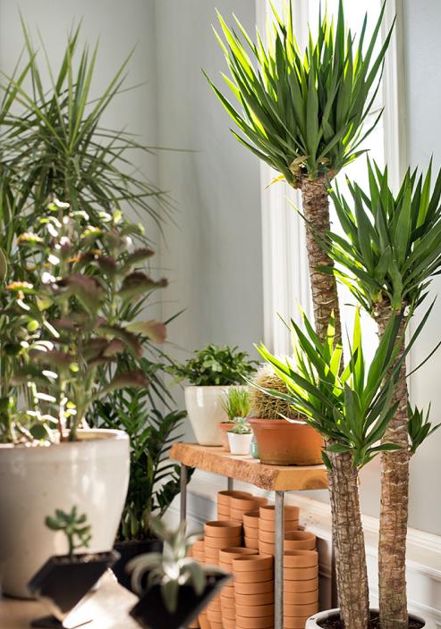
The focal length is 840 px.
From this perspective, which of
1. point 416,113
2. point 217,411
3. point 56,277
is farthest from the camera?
point 217,411

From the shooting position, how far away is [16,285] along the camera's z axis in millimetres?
388

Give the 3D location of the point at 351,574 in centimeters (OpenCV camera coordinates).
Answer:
(26, 51, 164)

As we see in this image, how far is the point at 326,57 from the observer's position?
1.57m

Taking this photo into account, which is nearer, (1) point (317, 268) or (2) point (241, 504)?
(1) point (317, 268)

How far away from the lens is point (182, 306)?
321cm

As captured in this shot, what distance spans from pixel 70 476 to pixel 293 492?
7.48ft

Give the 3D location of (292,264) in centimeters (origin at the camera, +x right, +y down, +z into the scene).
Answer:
(23, -16, 268)

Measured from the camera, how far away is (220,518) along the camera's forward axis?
8.48ft

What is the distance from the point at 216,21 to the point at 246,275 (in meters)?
0.89

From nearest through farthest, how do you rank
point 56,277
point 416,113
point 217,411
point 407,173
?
point 56,277 → point 407,173 → point 416,113 → point 217,411

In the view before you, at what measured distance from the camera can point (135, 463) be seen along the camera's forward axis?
2.74ft

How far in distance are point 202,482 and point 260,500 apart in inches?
26.7

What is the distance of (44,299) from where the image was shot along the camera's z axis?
0.38 meters

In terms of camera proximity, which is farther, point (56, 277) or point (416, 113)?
point (416, 113)

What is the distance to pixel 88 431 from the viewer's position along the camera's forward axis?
386 mm

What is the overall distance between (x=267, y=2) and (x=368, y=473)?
1.48m

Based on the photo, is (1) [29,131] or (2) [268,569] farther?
(1) [29,131]

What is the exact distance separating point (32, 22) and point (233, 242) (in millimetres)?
1384

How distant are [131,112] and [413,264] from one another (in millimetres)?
2228

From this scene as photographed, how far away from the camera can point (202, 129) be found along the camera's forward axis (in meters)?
3.03

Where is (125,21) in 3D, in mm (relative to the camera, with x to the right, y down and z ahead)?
(-160, -493, 1417)

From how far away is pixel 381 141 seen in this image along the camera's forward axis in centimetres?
223
